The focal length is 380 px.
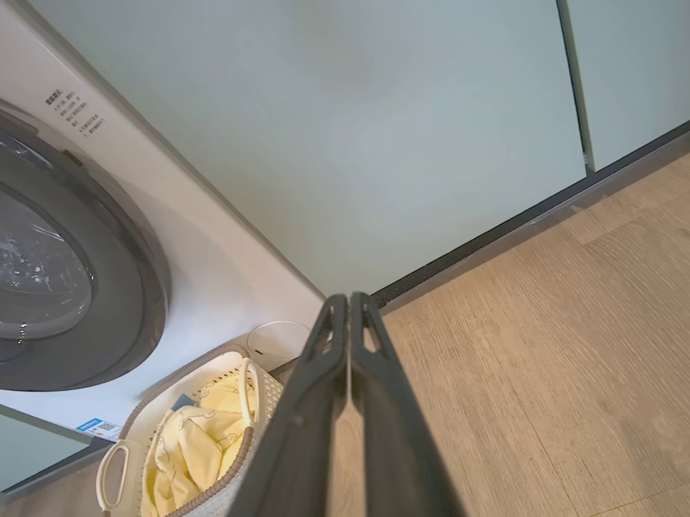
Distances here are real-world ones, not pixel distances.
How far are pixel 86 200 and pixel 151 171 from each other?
2.73 inches

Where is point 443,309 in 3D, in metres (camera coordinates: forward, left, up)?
(0.607, -0.161, -0.084)

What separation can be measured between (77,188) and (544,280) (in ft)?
1.97

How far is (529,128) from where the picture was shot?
17.66 inches

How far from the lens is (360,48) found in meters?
0.36

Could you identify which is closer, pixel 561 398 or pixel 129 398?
pixel 561 398

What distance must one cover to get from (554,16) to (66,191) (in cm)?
52.7

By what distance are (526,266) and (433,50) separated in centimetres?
36.0

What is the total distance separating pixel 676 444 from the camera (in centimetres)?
35.4

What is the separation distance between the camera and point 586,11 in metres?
0.37

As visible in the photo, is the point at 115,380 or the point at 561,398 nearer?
the point at 561,398

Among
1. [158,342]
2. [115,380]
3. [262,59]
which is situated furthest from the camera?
[115,380]

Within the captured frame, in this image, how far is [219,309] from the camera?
1.856 feet

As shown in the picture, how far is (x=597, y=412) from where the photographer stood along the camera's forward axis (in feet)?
1.34

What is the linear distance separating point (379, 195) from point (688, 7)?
1.294 ft

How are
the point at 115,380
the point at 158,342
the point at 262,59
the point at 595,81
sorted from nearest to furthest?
1. the point at 262,59
2. the point at 595,81
3. the point at 158,342
4. the point at 115,380

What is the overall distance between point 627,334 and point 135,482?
738 mm

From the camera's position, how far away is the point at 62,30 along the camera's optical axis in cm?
31.2

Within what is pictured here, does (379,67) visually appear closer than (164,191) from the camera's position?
Yes

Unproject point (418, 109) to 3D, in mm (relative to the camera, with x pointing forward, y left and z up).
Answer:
(411, -82, 165)

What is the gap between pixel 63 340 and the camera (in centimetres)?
55.3

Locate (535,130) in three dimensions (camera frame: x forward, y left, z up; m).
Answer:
(0.453, -0.235, 0.158)

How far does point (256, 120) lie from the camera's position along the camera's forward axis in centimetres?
39.1
